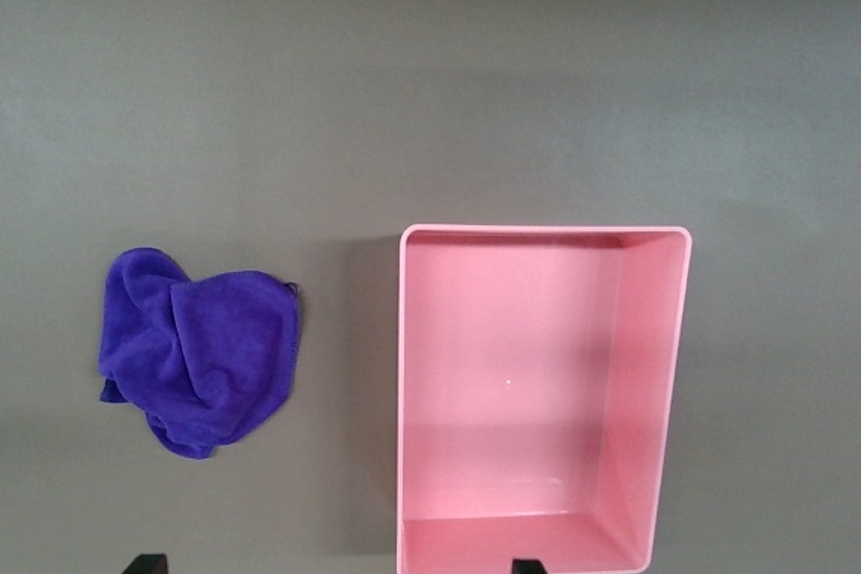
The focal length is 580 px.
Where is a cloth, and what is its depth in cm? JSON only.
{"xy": [197, 352], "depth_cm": 54.3}
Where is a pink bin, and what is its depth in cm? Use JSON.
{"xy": [538, 329], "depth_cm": 58.4}
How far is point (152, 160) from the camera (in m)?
0.521
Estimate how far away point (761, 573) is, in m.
0.678
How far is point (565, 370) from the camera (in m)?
0.596
